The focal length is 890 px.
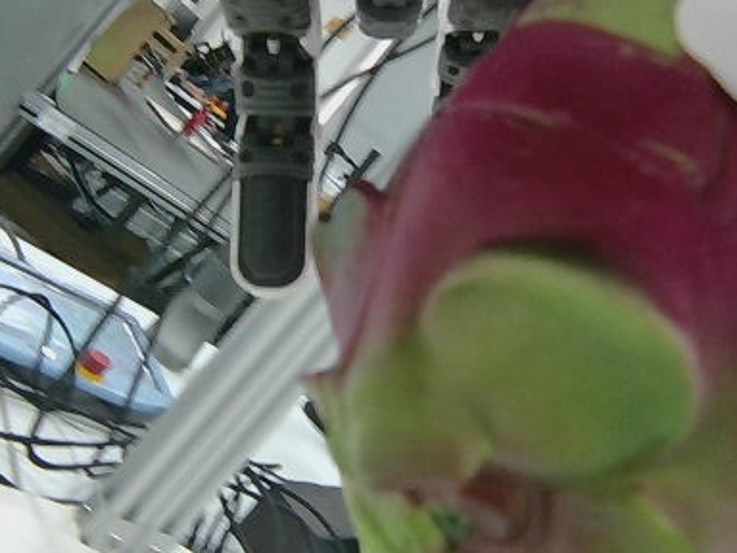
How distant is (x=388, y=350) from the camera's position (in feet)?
0.318

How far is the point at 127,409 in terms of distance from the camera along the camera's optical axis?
0.946 meters

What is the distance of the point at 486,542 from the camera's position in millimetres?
96

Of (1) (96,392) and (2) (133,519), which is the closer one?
(2) (133,519)

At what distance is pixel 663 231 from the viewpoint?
82mm

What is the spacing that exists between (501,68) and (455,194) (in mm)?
14

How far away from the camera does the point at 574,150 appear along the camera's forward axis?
84mm

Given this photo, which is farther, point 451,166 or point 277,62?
point 277,62

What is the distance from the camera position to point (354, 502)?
0.106m

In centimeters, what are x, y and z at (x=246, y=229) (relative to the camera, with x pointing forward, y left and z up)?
(20.5, 2.8, 1.1)

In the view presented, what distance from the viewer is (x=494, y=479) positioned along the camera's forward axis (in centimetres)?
9.1

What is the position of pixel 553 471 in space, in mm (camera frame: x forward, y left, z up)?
(89, -18, -19)

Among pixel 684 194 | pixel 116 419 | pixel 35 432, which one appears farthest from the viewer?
pixel 116 419

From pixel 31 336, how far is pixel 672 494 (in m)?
0.878

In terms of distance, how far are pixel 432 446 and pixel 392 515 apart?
1.3 cm

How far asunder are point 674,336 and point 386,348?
0.100ft

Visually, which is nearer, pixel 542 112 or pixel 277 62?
pixel 542 112

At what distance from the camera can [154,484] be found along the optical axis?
0.586 meters

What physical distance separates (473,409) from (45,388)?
0.857 metres

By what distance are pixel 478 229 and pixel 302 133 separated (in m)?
0.113

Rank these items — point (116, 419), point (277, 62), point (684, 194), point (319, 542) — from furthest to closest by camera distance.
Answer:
point (116, 419), point (319, 542), point (277, 62), point (684, 194)

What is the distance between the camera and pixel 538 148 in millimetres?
85

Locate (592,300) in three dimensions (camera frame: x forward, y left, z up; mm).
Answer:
(82, -21, -2)
